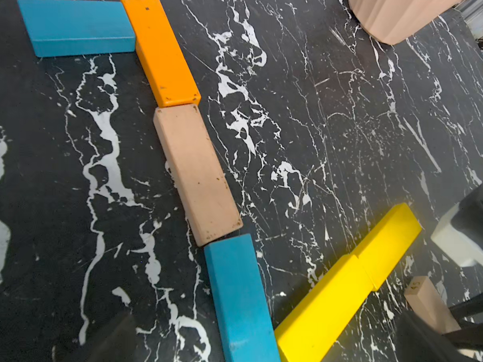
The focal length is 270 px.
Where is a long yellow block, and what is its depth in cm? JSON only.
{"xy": [313, 325], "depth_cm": 17.7}
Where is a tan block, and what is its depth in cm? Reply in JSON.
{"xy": [188, 147], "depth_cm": 18.0}
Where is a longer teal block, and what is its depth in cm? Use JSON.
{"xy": [252, 358], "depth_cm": 15.4}
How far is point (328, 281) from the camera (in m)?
0.196
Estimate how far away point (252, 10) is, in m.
0.276
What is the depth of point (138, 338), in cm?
14.6
